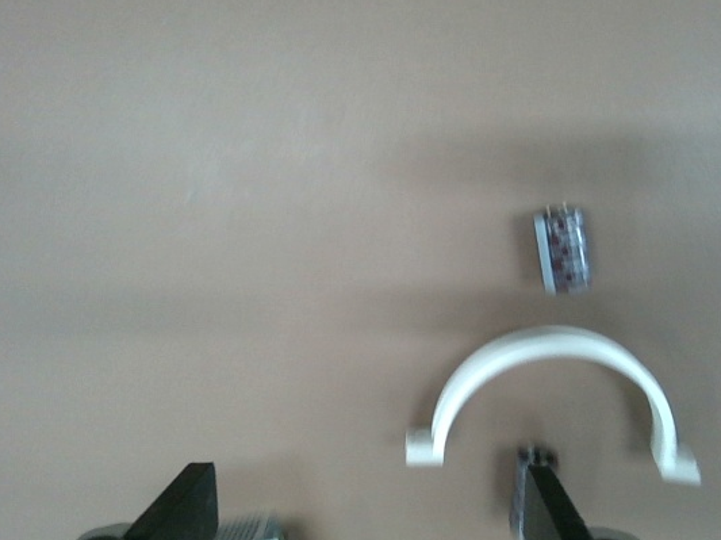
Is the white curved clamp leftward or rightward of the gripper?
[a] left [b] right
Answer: b
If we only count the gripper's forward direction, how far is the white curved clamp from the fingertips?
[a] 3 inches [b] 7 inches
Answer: b
